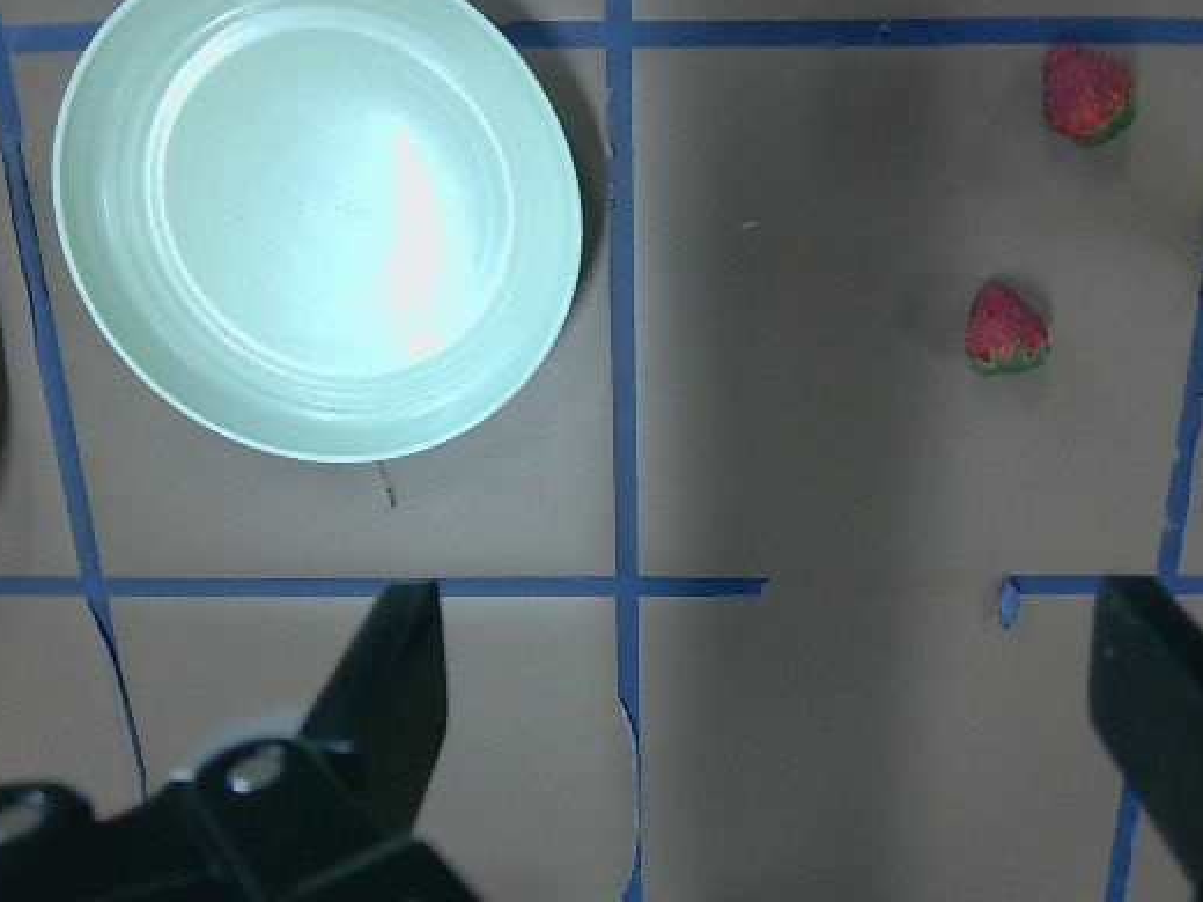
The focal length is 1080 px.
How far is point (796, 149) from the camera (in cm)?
41.8
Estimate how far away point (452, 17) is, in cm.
38.9
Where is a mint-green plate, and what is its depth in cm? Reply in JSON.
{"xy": [315, 200], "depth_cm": 42.1}
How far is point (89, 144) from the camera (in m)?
0.40
